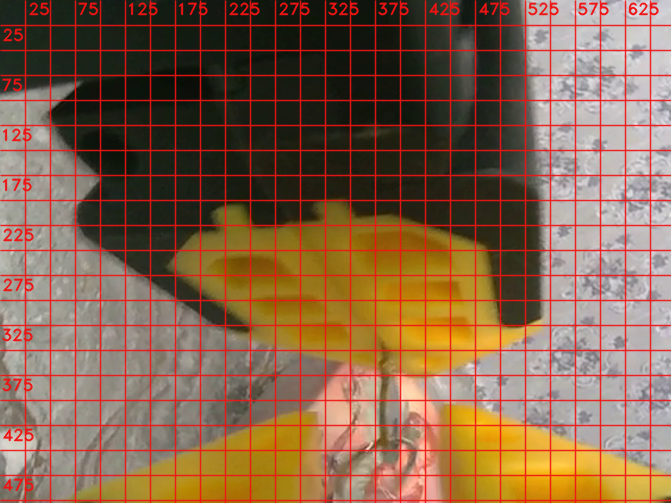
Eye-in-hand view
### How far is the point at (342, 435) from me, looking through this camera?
approximately 12.8 inches

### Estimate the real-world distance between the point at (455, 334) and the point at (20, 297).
approximately 11.6 inches

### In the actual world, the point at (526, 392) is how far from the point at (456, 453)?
approximately 22.5 inches

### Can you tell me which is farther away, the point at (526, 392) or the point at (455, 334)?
the point at (526, 392)

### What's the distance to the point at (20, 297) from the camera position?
approximately 12.6 inches

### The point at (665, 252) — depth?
approximately 20.2 inches

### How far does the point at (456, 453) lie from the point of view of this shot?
approximately 3.2 inches

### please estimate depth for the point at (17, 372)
approximately 12.0 inches

